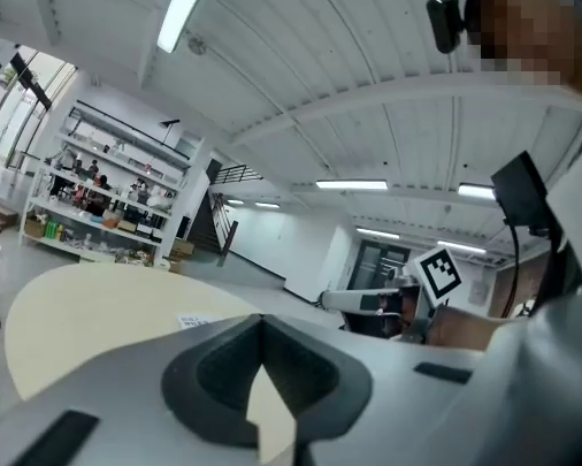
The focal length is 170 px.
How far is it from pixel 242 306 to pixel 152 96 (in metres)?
3.40

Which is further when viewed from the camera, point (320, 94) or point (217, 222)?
point (217, 222)

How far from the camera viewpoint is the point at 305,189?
166.04 inches

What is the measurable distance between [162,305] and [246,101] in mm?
2632

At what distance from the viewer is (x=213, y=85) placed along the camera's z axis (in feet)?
5.86

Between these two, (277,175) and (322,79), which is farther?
(277,175)

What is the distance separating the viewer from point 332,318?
4093 mm

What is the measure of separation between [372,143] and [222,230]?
550.6cm

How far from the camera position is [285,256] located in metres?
5.50

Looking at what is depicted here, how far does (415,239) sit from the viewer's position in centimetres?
471.1

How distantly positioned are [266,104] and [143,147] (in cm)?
193.8

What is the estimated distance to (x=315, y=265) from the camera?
16.050ft

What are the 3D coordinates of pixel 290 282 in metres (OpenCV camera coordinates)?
(0.002, 1.497, 5.161)

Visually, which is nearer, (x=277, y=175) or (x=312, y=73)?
(x=312, y=73)

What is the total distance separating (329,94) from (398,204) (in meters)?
2.90

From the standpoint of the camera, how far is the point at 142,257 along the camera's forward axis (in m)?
1.85

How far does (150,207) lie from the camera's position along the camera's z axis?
6.070ft

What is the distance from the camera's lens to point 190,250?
10.134 ft

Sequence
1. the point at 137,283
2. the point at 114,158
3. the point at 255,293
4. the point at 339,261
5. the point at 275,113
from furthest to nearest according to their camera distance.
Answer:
1. the point at 339,261
2. the point at 255,293
3. the point at 275,113
4. the point at 114,158
5. the point at 137,283

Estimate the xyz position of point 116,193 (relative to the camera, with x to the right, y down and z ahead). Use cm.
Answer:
(-220.4, -51.1, 152.7)

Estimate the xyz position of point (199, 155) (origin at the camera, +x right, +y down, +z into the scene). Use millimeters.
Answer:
(-1558, -1363, 2595)

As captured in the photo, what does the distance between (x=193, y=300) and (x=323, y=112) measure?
2.12m

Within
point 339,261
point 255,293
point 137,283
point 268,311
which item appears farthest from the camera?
point 339,261
